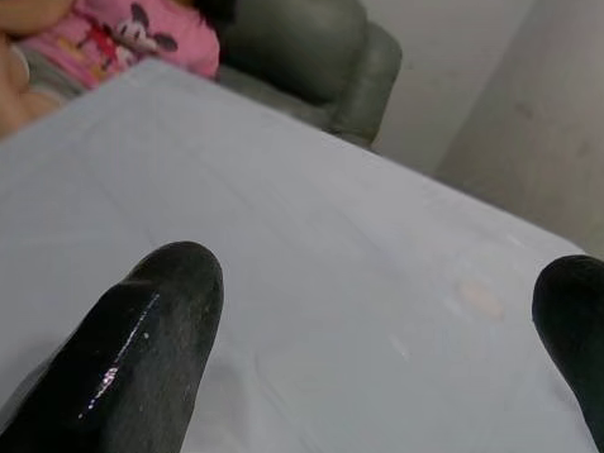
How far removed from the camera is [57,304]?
23.5 cm

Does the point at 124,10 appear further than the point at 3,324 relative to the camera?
Yes

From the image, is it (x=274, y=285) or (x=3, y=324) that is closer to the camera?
(x=3, y=324)

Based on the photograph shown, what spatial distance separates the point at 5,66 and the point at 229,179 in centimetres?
65.0

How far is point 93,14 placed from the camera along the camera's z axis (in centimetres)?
111.5

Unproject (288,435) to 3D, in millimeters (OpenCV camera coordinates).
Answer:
(-6, 91, 223)

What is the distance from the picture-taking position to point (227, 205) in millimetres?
403

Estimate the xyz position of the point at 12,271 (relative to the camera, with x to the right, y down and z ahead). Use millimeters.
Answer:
(-130, 20, 242)

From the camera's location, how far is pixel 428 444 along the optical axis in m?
0.255

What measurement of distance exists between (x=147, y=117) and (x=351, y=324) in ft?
0.982

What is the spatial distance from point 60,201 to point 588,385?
297 millimetres

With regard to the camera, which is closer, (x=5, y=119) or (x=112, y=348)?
(x=112, y=348)

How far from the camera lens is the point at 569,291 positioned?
0.087 meters

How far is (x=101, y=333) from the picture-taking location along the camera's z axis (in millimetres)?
68

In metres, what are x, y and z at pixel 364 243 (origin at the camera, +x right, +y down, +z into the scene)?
(0.056, 0.015, 0.456)

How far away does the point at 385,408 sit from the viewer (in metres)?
0.266

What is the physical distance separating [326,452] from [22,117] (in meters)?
0.848

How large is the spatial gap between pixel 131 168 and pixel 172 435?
330mm

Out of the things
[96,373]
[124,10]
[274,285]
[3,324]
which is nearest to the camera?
[96,373]

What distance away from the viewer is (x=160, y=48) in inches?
45.98

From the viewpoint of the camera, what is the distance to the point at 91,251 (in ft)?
0.918

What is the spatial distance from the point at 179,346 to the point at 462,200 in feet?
2.433

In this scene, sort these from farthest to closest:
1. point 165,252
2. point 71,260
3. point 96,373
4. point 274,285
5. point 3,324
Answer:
point 274,285, point 71,260, point 3,324, point 165,252, point 96,373
